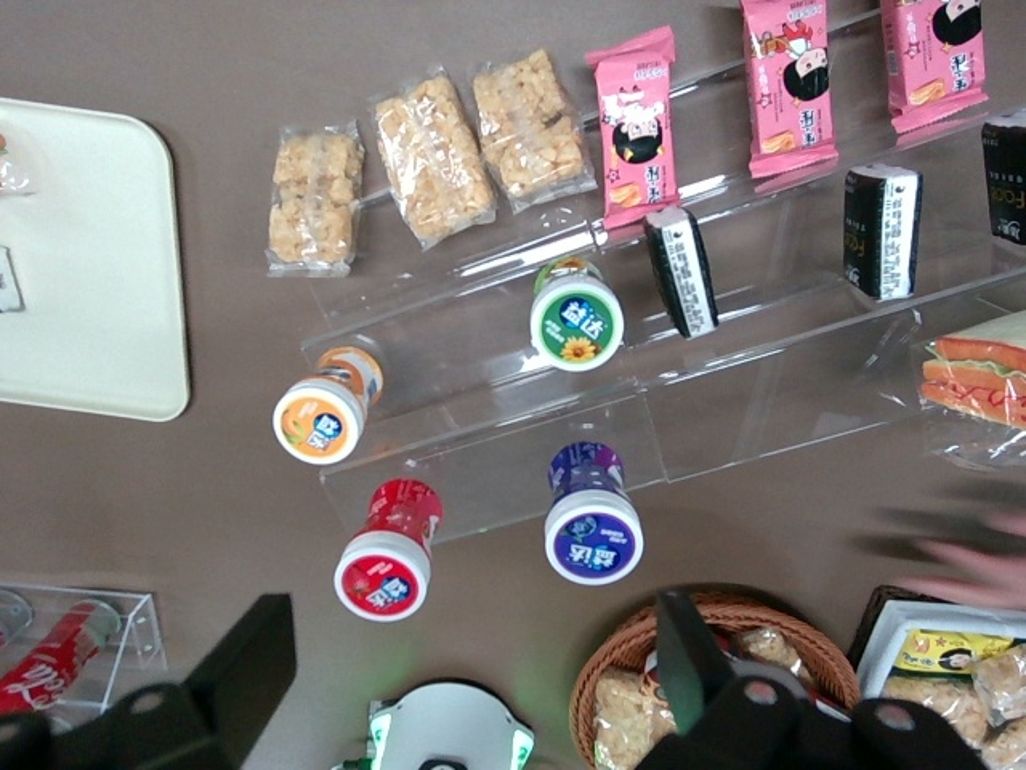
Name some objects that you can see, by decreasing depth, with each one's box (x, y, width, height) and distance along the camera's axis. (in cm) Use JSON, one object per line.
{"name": "clear acrylic riser", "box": [0, 582, 167, 145], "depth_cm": 69.5}
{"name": "brown wicker basket", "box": [569, 592, 292, 176], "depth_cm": 61.8}
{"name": "white tray", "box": [858, 600, 168, 98], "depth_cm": 60.7}
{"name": "red soda can", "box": [0, 598, 122, 116], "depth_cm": 59.3}
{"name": "clear acrylic riser", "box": [303, 14, 723, 527], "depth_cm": 56.9}
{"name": "black packaged box", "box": [0, 245, 24, 68], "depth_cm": 53.7}
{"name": "white tray", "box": [0, 98, 189, 324], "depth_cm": 53.1}
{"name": "pink snack package", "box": [585, 27, 95, 202], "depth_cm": 40.6}
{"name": "pink snack package", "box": [880, 0, 108, 133], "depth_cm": 39.4}
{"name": "pink snack package", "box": [741, 0, 97, 178], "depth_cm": 39.2}
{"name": "black packaged box", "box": [644, 207, 74, 131], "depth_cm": 37.5}
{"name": "green lid jar", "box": [531, 255, 93, 117], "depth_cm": 36.4}
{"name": "black packaged box", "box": [843, 164, 80, 136], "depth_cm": 35.9}
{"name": "wrapped sandwich", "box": [920, 311, 106, 117], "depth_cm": 34.7}
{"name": "purple lid jar", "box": [545, 441, 98, 145], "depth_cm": 34.7}

